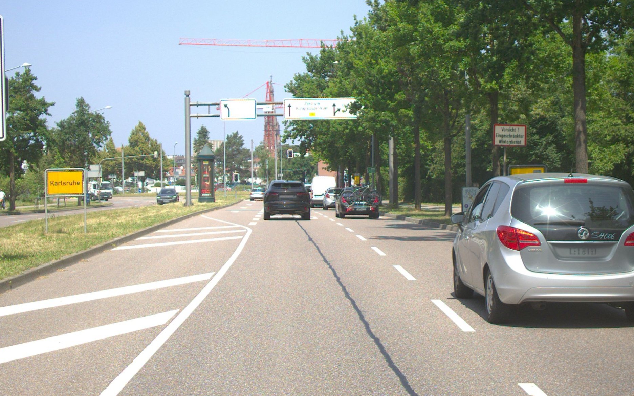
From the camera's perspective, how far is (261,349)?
10.3 metres

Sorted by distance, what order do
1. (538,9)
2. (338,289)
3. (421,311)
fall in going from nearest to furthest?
(421,311) → (338,289) → (538,9)

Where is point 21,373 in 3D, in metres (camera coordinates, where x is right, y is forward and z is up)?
(-2.27, 8.91, -1.34)

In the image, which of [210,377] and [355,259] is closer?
[210,377]

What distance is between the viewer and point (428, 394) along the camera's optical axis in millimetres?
8211

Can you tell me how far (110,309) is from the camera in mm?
13228

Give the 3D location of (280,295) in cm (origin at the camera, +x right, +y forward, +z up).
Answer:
(-47, 1488, -124)

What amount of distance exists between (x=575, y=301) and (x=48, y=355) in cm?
482

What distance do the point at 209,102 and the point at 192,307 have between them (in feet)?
189

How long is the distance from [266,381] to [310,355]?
1300 millimetres

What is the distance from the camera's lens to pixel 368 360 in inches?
379

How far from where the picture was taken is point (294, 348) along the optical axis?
1021 centimetres

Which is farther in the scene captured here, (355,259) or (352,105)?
(352,105)

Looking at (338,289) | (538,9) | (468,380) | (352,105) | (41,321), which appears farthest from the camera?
(352,105)

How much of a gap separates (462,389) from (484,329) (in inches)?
131

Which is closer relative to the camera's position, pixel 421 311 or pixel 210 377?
pixel 210 377

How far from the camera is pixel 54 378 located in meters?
8.72

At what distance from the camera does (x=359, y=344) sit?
34.7 feet

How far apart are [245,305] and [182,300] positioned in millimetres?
891

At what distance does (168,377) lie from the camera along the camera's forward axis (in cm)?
884

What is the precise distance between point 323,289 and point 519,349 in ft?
18.5

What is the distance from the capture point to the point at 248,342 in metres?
10.6

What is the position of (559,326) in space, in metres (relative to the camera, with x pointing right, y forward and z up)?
(2.41, 11.54, -1.27)
